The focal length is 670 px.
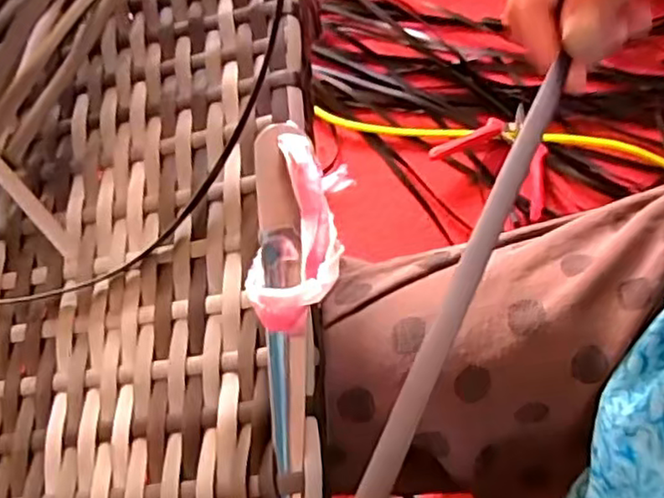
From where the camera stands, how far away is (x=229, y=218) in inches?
13.15

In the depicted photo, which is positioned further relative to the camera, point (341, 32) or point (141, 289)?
point (341, 32)

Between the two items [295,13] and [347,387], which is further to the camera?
[295,13]

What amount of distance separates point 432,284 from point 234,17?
0.18 m

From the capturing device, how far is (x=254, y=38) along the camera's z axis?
0.37 meters

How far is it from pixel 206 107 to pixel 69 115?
0.280 feet

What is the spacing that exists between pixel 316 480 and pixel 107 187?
18.9 cm

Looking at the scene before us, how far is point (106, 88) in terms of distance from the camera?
15.34 inches

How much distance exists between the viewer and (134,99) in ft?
1.24

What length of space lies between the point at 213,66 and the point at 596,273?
0.761ft

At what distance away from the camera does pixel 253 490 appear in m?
0.29

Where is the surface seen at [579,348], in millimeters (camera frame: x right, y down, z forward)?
(124, 50, 327)

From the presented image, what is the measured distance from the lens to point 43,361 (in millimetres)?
337

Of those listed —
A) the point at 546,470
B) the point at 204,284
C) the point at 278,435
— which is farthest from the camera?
the point at 546,470

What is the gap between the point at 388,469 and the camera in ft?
0.63

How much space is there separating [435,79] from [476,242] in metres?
0.64

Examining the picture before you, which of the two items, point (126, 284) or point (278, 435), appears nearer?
point (278, 435)

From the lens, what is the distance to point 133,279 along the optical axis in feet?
1.11

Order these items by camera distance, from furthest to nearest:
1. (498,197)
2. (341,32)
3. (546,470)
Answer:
(341,32)
(546,470)
(498,197)

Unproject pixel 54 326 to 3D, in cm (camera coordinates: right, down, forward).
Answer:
(-14.0, 3.9, 34.2)

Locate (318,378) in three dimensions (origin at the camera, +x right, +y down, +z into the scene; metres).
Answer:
(-0.006, 0.061, 0.313)

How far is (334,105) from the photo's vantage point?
829 mm
